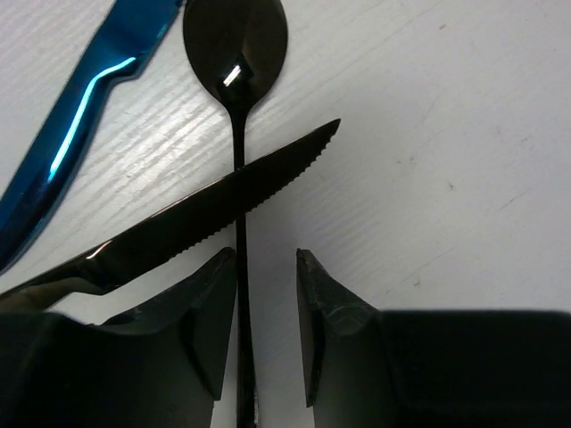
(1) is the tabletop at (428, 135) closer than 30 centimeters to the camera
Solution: Yep.
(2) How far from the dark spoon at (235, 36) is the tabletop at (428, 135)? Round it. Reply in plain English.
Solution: It comes to 9 centimeters.
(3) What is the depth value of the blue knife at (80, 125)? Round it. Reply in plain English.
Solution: That's 13 centimeters.
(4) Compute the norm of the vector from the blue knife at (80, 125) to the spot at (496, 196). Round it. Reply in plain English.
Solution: Approximately 18 centimeters.
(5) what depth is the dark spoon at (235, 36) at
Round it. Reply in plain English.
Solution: Maybe 13 centimeters.
